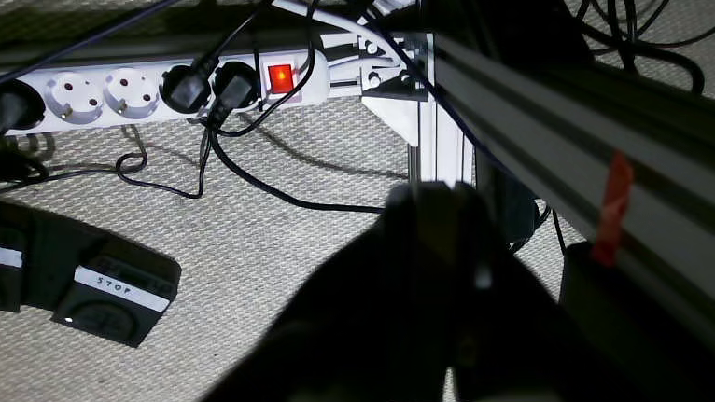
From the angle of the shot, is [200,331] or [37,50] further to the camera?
[200,331]

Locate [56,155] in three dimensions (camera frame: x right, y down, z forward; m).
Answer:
(-0.299, -0.044, 0.560)

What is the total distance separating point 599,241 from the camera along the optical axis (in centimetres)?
21.5

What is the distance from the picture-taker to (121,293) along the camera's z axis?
1.974 ft

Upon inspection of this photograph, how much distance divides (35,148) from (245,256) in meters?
0.236

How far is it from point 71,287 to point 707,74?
2.808 feet

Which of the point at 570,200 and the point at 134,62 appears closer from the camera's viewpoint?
the point at 570,200

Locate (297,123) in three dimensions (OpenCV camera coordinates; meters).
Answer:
(-0.063, -0.084, 0.583)

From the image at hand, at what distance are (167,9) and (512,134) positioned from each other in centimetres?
36.0

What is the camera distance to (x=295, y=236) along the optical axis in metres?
0.643

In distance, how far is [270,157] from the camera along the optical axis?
23.40 inches

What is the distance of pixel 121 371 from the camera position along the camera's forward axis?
699 millimetres

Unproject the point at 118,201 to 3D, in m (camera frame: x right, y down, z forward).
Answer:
(-0.258, 0.003, 0.596)

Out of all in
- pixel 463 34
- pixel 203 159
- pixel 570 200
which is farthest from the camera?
pixel 203 159

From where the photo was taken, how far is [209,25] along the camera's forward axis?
1.675 ft

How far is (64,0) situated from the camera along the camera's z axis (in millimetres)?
511

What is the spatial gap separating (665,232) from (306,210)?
0.486 meters

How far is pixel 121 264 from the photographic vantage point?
599 mm

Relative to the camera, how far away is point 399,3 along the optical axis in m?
0.490

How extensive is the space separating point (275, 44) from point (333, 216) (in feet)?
0.792

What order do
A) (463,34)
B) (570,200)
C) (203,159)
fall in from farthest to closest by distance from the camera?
(203,159), (463,34), (570,200)

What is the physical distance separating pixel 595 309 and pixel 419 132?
1.192 feet
